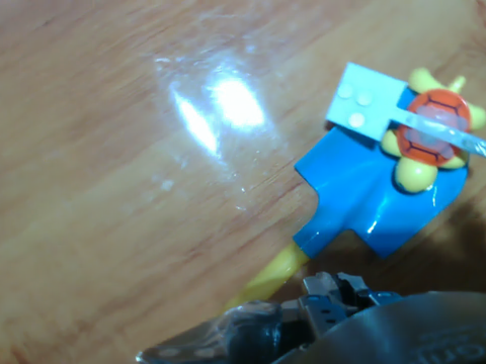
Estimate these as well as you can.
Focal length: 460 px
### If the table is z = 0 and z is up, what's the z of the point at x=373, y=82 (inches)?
1.8

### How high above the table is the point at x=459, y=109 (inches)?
2.1

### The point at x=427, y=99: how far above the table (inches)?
2.0

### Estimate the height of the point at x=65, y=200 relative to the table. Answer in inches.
0.0

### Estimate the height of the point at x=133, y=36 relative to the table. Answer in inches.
0.0

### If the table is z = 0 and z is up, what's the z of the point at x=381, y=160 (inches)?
0.6

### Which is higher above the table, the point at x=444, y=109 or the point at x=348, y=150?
point at x=444, y=109

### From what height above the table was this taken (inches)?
13.8

